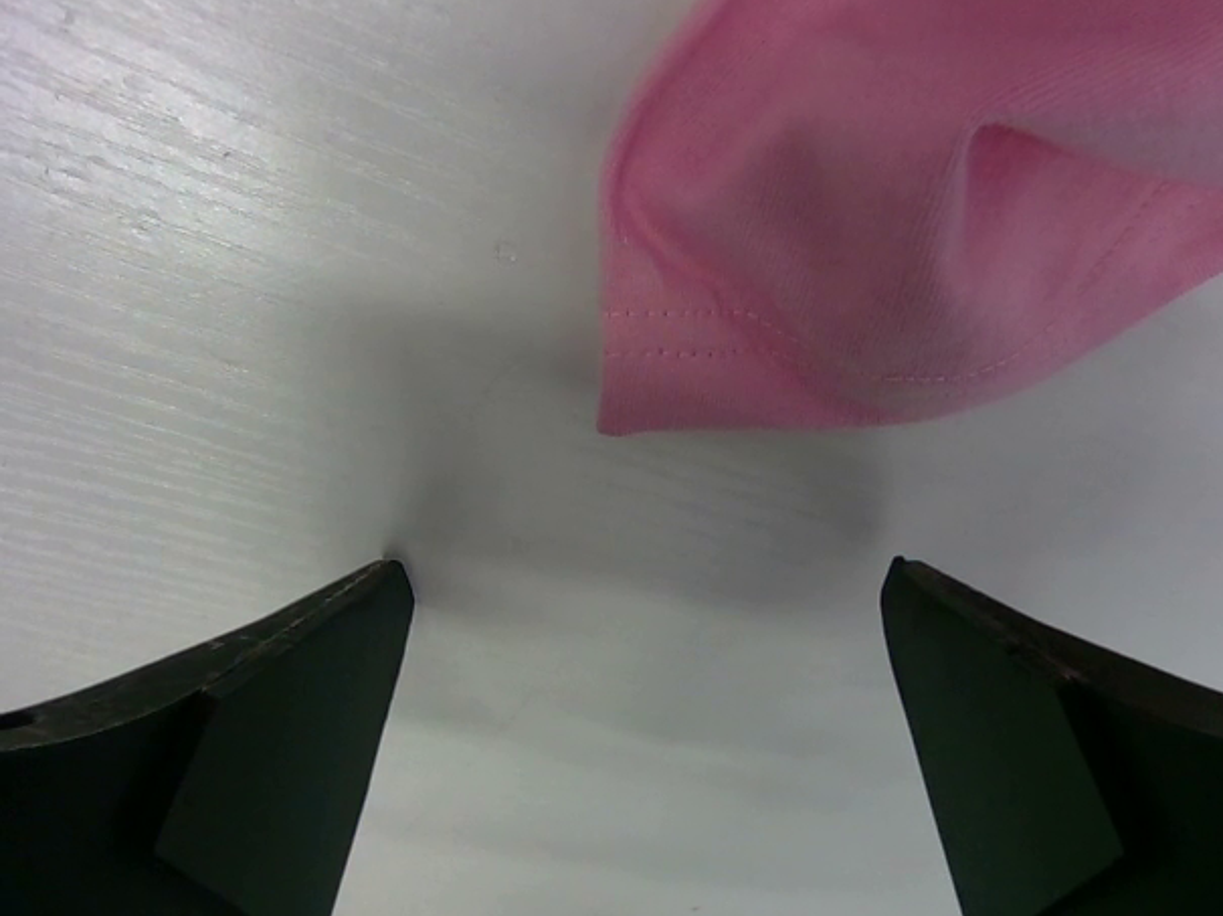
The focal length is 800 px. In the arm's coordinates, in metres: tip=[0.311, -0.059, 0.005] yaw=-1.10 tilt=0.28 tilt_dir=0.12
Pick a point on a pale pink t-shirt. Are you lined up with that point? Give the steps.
Pale pink t-shirt: pixel (892, 197)
Spot straight below the gripper: (638, 559)
Offset right in the image ≈ 0.026 m
Offset up in the image ≈ 0.076 m
Image right, in the arm's axes = (cos(yaw), sin(yaw)) = (cos(-1.10), sin(-1.10)) = (0.454, -0.891)
Image up, in the arm's axes = (-sin(yaw), cos(yaw)) = (0.891, 0.454)
Move = offset right · image right + offset up · image up = 0.026 · (0.454, -0.891) + 0.076 · (0.891, 0.454) = (0.080, 0.011) m
Goal = tip + move = (0.311, -0.059) + (0.080, 0.011) = (0.391, -0.048) m
Distance to move = √(0.080² + 0.011²) = 0.081 m
Lined up (within 0.02 m)? 0.081 ≥ 0.02, so no
